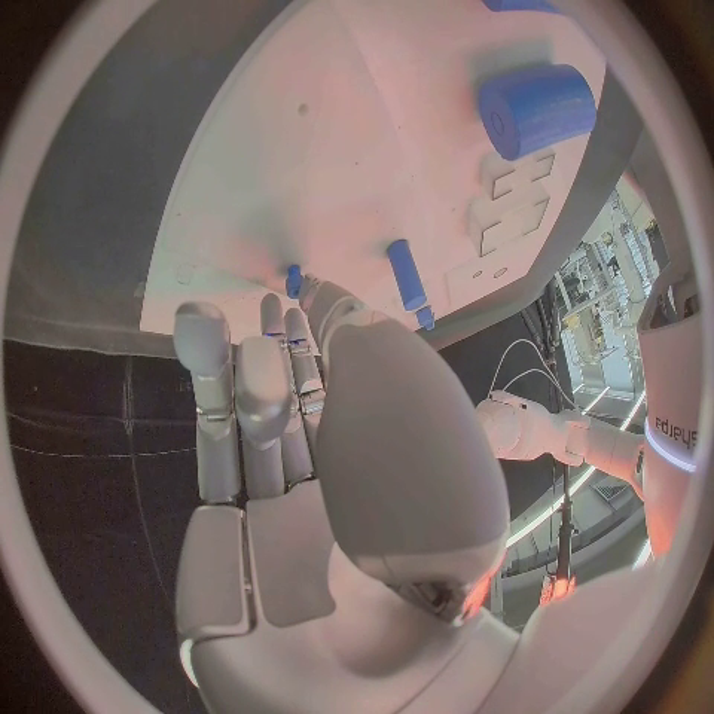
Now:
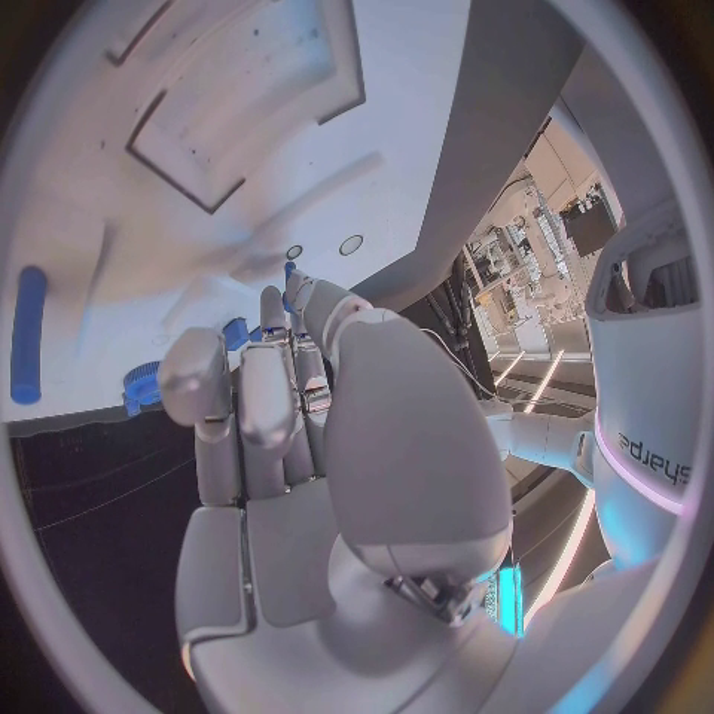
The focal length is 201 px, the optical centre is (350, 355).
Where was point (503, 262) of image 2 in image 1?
[592, 282]
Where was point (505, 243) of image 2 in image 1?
[594, 261]
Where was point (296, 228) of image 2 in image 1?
[483, 261]
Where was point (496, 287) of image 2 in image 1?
[584, 310]
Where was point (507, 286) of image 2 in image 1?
[596, 309]
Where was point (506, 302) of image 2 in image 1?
[594, 328]
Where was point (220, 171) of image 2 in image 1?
[490, 243]
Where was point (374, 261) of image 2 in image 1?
[502, 281]
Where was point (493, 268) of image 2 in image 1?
[581, 288]
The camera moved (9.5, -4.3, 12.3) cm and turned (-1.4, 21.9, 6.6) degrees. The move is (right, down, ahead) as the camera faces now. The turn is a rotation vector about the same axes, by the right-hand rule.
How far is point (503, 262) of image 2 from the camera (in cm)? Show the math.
Match in image 1: (592, 282)
Lens distortion: too large to triangulate
Estimated depth ≈ 259.0 cm
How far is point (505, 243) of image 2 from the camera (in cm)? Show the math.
Match in image 1: (594, 261)
Lens distortion: too large to triangulate
Estimated depth ≈ 245.1 cm
